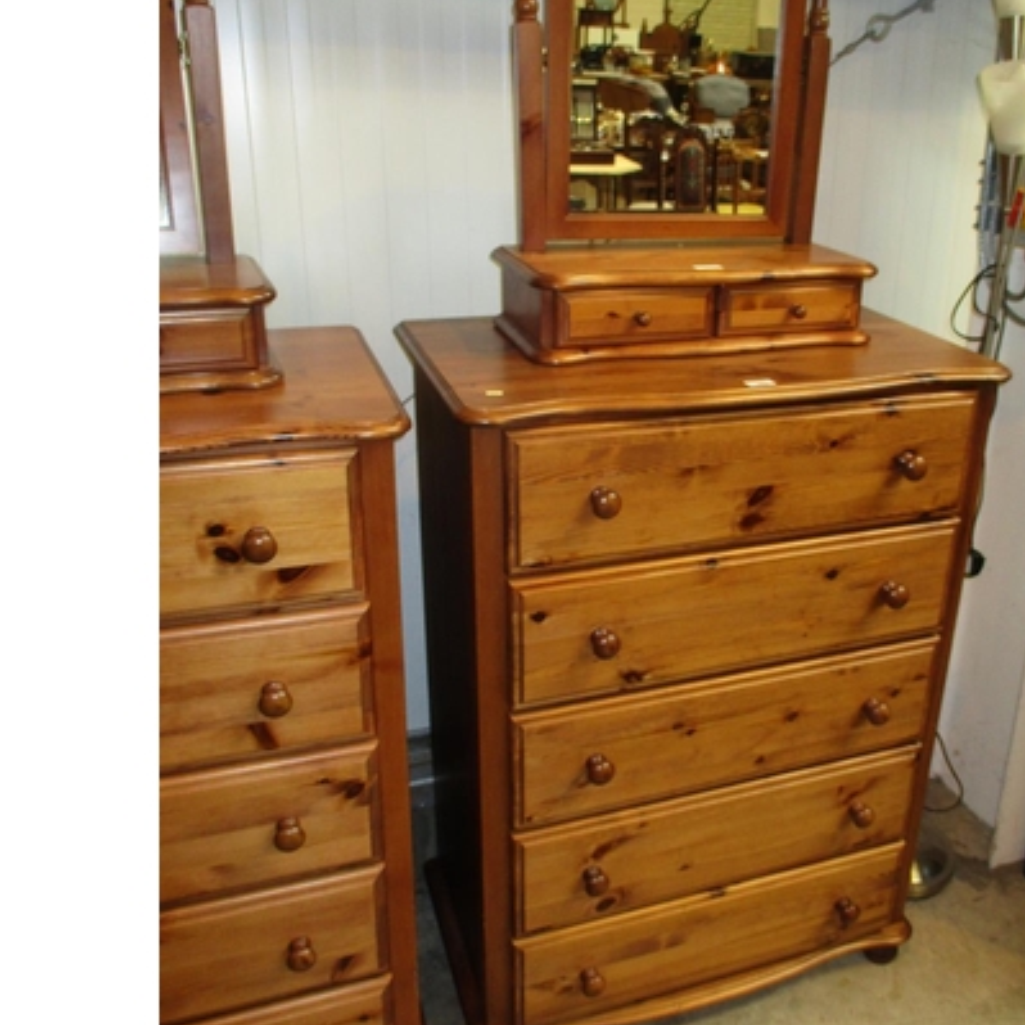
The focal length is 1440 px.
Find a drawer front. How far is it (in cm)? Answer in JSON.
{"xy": [730, 479], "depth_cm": 210.7}
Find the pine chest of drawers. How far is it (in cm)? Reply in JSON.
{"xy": [682, 664], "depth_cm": 219.1}
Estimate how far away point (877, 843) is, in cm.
250.4
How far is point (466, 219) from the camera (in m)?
2.516
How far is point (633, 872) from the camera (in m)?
2.294
